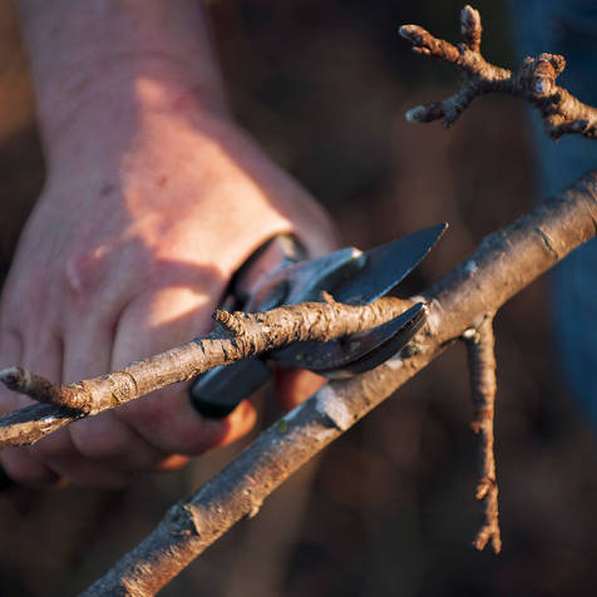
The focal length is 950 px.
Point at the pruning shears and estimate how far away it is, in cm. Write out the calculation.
Pixel: (310, 286)
Endpoints: (190, 391), (445, 226)
Size in the image = sqrt((445 - 190)**2 + (391 - 226)**2) = 304 px
Physical size ~ 9.8 cm
Distance = focal length * physical size / size in the image = 950 * 9.8 / 304 = 30.6 cm
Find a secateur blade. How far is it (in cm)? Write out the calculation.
Pixel: (364, 294)
Endpoints: (309, 368), (440, 223)
Size in the image = sqrt((440 - 309)**2 + (368 - 223)**2) = 195 px
Physical size ~ 6.2 cm
Distance = focal length * physical size / size in the image = 950 * 6.2 / 195 = 30.2 cm
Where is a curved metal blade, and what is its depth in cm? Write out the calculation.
Pixel: (355, 348)
Endpoints: (277, 365), (424, 321)
Size in the image = sqrt((424 - 277)**2 + (365 - 321)**2) = 153 px
Physical size ~ 4.6 cm
Distance = focal length * physical size / size in the image = 950 * 4.6 / 153 = 28.6 cm
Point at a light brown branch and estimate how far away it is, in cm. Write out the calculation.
Pixel: (486, 427)
Endpoints: (480, 324), (496, 552)
Size in the image = sqrt((496 - 480)**2 + (552 - 324)**2) = 229 px
Physical size ~ 7.5 cm
Distance = focal length * physical size / size in the image = 950 * 7.5 / 229 = 31.1 cm
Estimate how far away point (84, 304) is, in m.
0.343
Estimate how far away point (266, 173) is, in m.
0.373
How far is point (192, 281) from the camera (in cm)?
32.7
